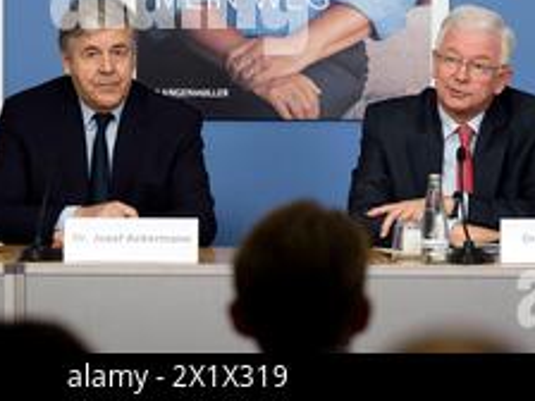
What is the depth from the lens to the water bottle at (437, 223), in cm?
882.9
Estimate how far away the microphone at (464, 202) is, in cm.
863.5
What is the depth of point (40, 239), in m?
8.792
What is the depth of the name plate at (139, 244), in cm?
858.3
